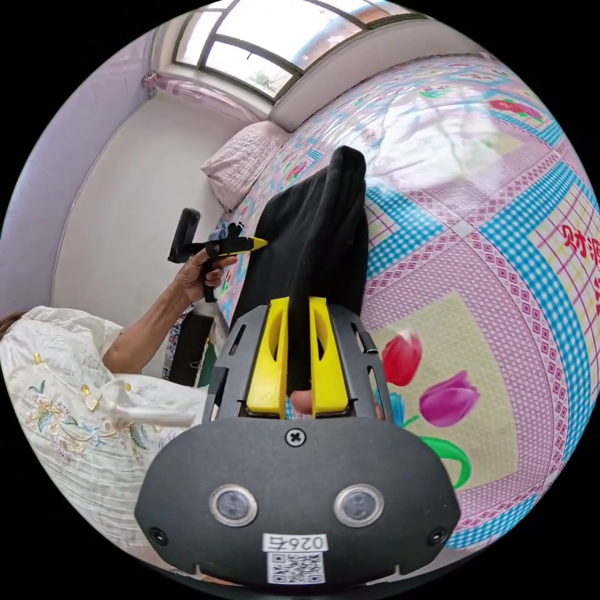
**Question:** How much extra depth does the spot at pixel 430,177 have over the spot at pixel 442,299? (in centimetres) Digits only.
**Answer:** 3.5

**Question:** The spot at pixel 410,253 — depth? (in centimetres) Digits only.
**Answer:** 19.9

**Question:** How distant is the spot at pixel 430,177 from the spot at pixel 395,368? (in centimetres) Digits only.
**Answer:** 28.7

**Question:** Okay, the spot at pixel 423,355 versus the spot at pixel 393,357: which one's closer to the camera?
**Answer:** spot at pixel 423,355

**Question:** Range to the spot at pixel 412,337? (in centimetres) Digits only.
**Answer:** 17.2

